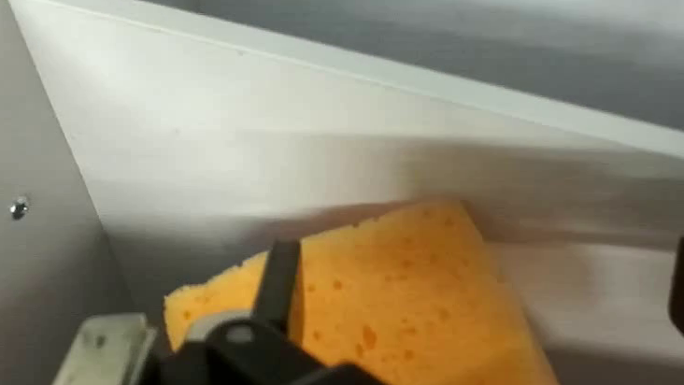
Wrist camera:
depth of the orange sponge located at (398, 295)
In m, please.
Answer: Looks like 0.194 m.
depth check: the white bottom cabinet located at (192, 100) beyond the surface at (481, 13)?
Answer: No.
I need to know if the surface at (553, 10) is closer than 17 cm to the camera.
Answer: No.
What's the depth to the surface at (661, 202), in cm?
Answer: Depth: 18.6 cm.
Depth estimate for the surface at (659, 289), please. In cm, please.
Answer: I'd estimate 21.4 cm.
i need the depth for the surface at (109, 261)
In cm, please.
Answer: Roughly 31.1 cm from the viewpoint.
